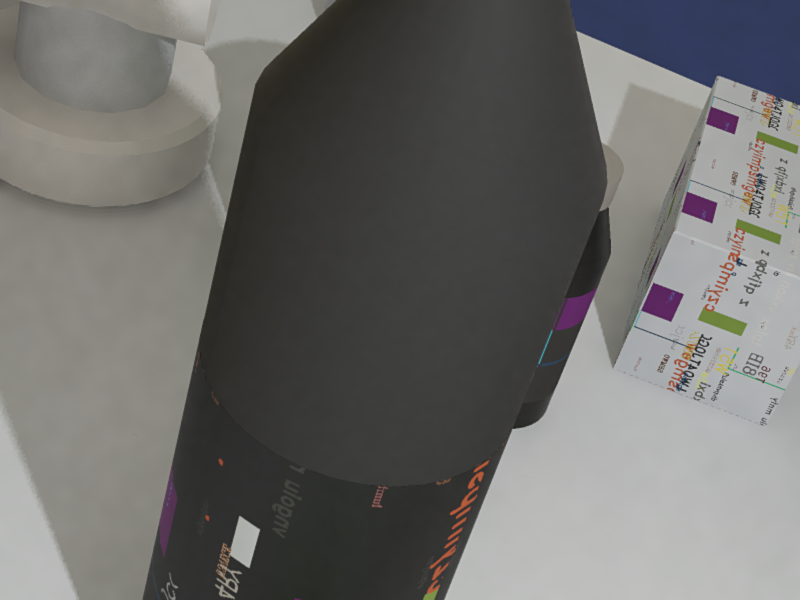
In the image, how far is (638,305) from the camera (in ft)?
2.350

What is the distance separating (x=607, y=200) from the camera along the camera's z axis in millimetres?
621

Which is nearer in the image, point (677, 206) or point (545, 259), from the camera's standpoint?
point (545, 259)

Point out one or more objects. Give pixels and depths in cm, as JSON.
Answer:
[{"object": "box", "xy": [725, 261], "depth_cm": 67.7}]

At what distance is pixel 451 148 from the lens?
372mm

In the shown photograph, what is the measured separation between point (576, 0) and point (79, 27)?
2015 mm

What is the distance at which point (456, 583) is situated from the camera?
0.616m

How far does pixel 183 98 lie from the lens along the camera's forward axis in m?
0.737

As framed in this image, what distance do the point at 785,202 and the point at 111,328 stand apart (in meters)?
0.281

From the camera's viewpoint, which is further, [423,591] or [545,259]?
[423,591]

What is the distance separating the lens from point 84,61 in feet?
2.289

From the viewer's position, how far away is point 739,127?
2.444ft

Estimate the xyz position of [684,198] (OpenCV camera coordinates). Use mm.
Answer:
(116, -41, 694)

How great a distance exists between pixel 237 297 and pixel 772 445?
1.183 ft

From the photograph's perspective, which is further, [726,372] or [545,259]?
[726,372]

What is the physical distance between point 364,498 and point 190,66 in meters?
0.370

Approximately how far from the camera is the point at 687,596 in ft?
2.091

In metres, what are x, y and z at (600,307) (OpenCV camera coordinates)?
(0.089, 0.003, 0.754)
